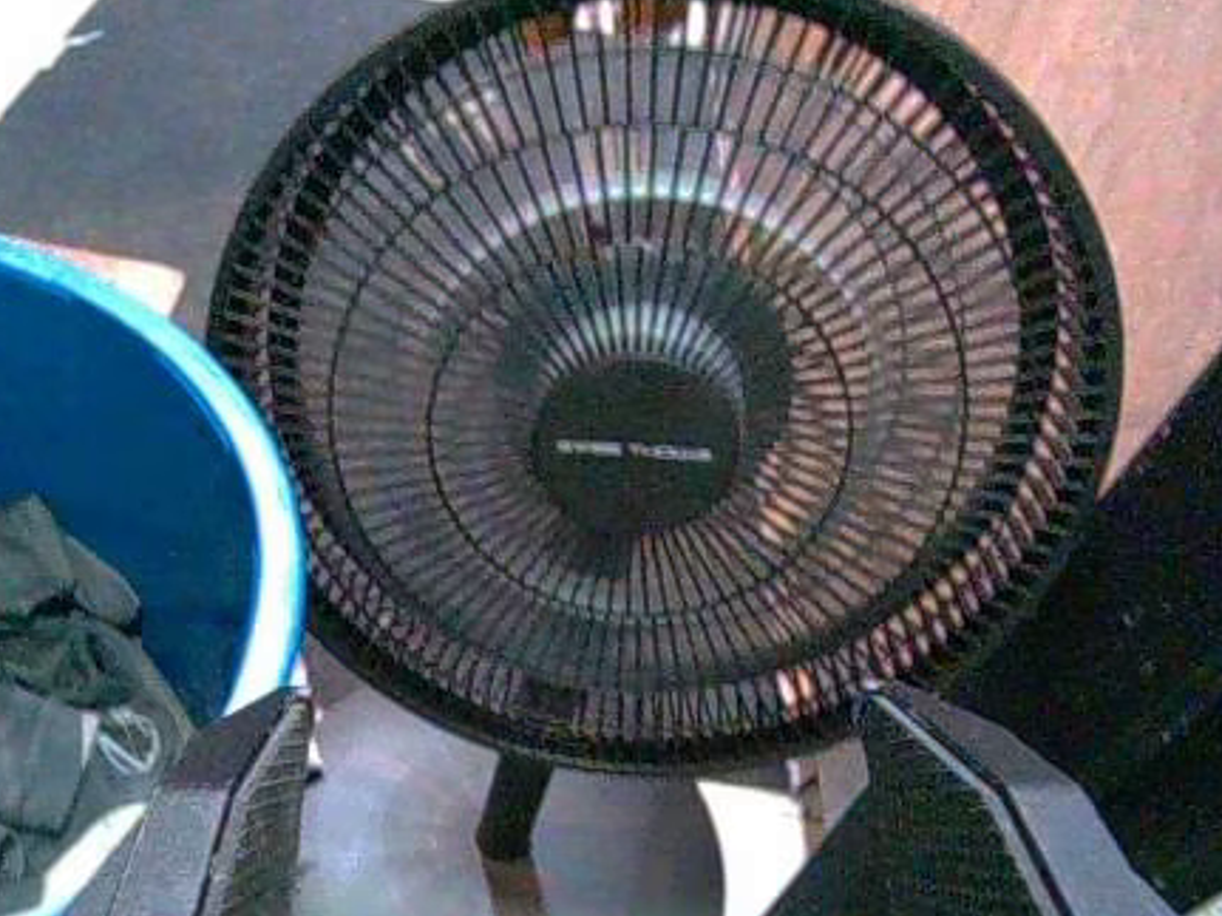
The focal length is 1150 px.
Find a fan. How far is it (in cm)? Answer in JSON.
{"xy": [670, 324], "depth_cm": 42.8}
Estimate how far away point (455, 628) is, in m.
0.518
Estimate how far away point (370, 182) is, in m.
0.413
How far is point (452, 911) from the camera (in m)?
0.825
